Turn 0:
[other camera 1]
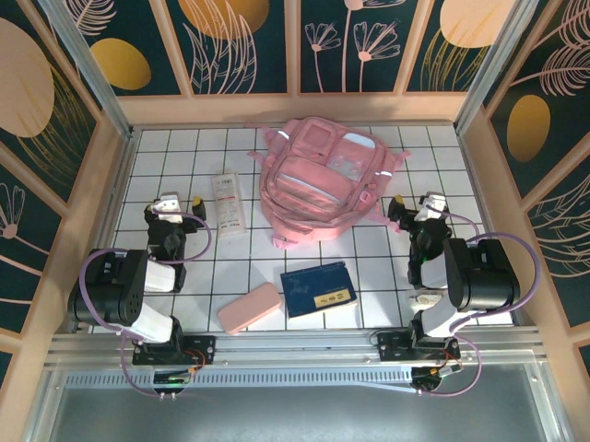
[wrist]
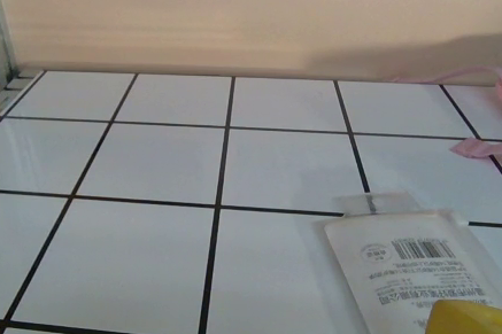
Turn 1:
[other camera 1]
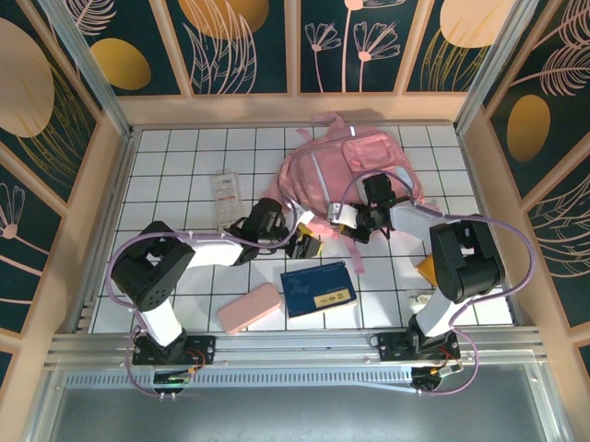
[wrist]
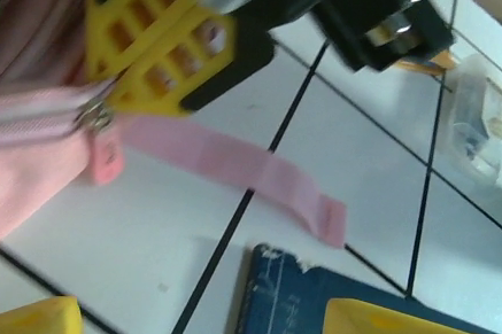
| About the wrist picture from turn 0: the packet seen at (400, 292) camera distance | 0.228 metres |
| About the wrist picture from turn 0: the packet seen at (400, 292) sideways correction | 0.102 metres right |
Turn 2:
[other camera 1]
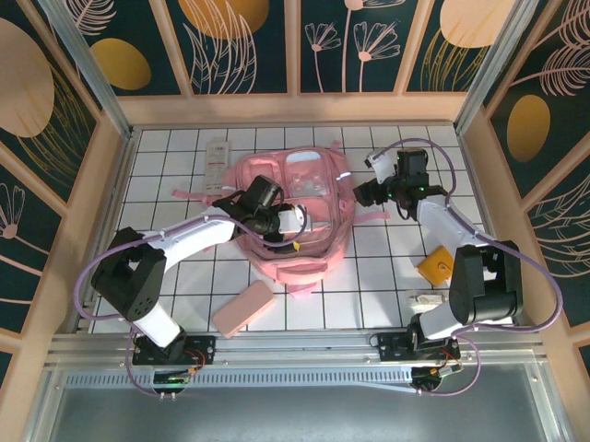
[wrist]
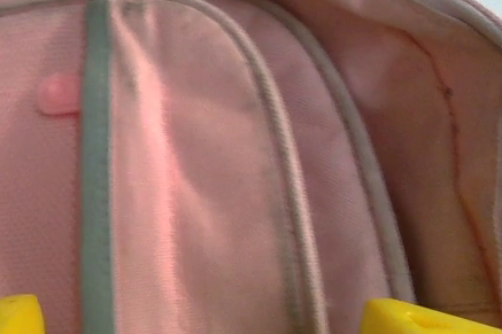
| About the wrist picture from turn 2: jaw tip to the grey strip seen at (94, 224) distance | 0.048 metres |
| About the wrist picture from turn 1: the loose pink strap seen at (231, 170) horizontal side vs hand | right |
